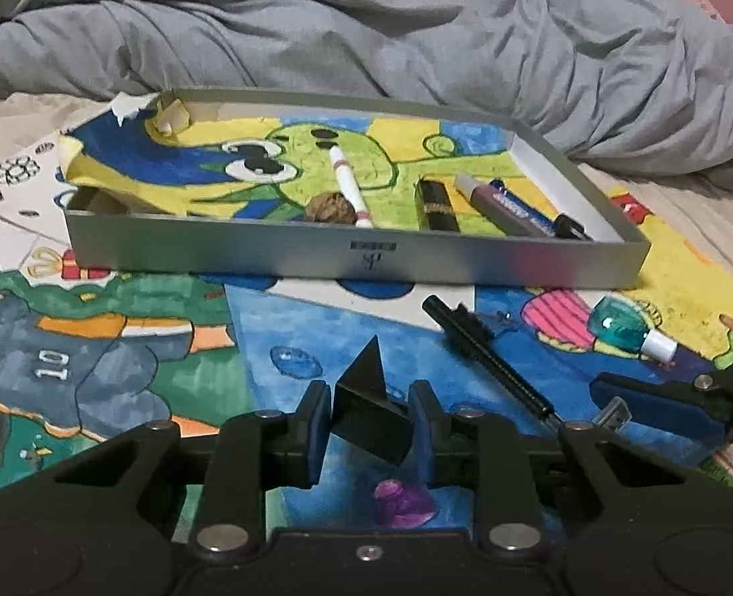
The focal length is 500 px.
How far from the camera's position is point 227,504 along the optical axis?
7.0cm

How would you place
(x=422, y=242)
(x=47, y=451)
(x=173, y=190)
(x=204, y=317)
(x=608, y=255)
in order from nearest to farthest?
1. (x=47, y=451)
2. (x=204, y=317)
3. (x=422, y=242)
4. (x=608, y=255)
5. (x=173, y=190)

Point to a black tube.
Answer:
(436,208)

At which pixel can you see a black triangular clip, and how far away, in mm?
[368,401], 140 mm

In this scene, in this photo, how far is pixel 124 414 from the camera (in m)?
0.18

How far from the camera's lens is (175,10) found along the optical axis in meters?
0.45

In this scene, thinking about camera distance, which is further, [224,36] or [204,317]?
[224,36]

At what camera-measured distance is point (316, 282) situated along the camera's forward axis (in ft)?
0.88

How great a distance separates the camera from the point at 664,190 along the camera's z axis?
1.548ft

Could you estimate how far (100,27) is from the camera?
0.44m

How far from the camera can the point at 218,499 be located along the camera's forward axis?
0.231 ft

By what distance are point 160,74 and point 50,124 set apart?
12.8 centimetres

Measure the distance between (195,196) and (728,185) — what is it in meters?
0.64

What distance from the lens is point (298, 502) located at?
6.40 inches

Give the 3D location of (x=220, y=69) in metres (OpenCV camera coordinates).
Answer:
(-0.145, -0.225, 0.443)

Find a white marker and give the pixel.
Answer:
[349,188]

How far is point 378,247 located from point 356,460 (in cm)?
11.6

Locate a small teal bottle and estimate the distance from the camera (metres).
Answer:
(628, 336), 0.247 metres

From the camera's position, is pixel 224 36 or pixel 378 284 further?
pixel 224 36

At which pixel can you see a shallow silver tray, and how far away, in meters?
[358,259], 0.261 meters

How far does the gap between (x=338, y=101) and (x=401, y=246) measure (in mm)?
254

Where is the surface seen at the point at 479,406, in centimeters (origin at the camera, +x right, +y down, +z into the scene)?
(4.9, 4.7, 21.1)
